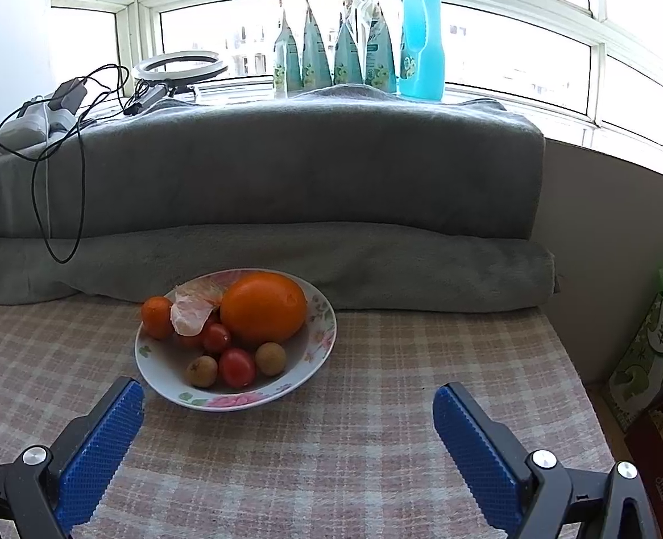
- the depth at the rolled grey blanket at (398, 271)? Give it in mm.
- 349 millimeters
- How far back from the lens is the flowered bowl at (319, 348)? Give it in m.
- 0.279 meters
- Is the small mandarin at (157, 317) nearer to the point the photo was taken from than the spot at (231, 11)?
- yep
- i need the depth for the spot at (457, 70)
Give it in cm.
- 96.7 centimeters
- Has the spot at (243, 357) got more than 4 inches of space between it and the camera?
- yep
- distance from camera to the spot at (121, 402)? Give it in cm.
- 8.4 centimeters
